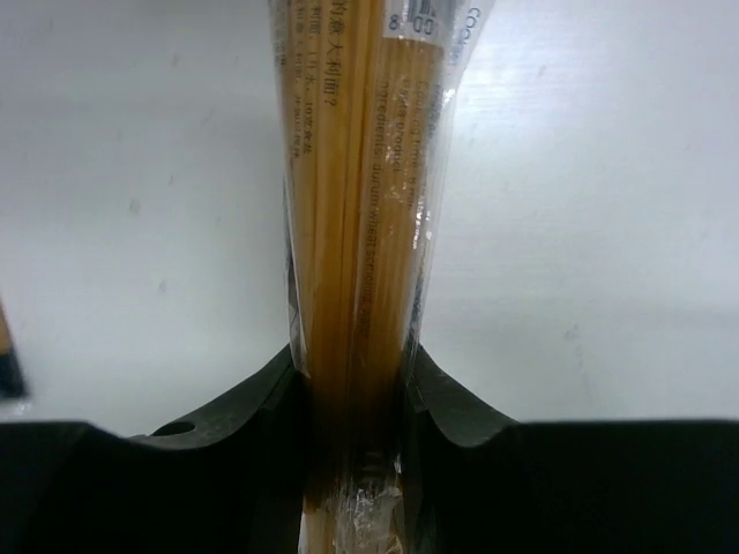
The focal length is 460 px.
(1) Let me know the depth of the spot at (703, 386).
Solution: 26.6 cm.
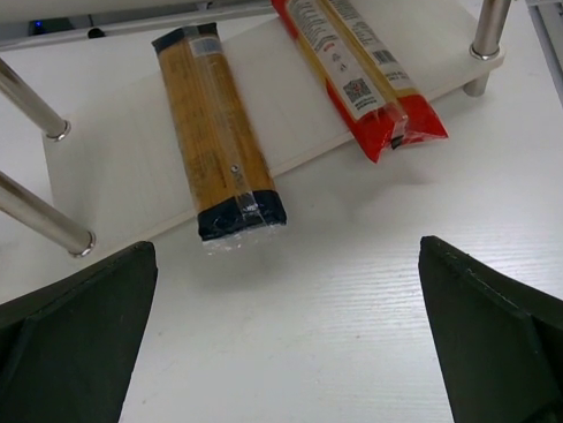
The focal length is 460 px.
(2) Let me know the depth of the spot at (245, 115).
Solution: 46.7 cm.
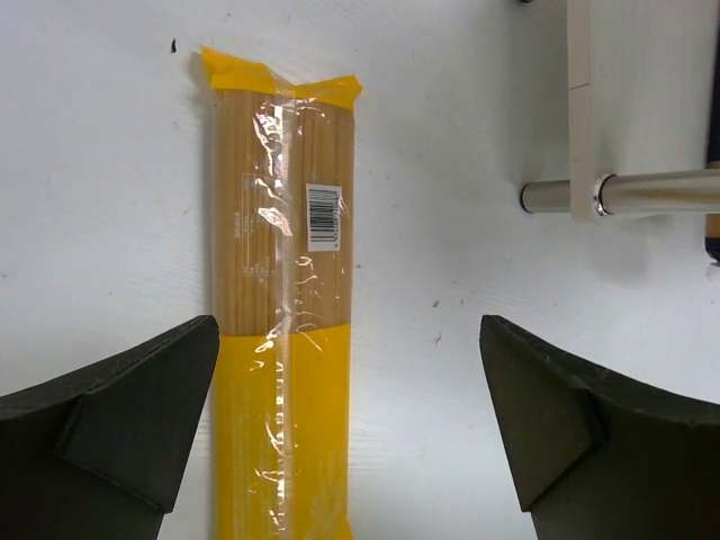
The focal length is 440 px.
(3) Let me know the depth of the spot at (90, 324).
Solution: 22.4 cm.
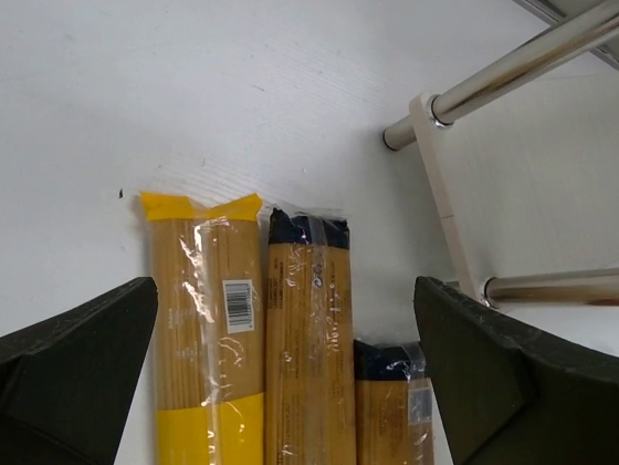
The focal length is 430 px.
(4) Let me know the depth of the spot at (530, 427).
Solution: 7.7 cm.
